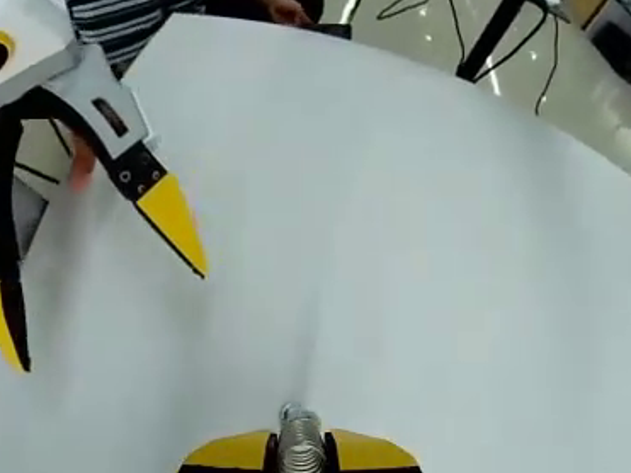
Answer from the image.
- distance from camera to pixel x=341, y=366: 21.7 cm.
- distance from camera to pixel x=521, y=222: 30.3 cm.
- distance from camera to pixel x=407, y=242: 26.5 cm.
- distance from camera to pixel x=431, y=89: 35.5 cm.
- distance from camera to pixel x=487, y=203: 30.1 cm.
- distance from camera to pixel x=441, y=11: 189.1 cm.
- estimated depth of pixel x=417, y=89: 34.9 cm.
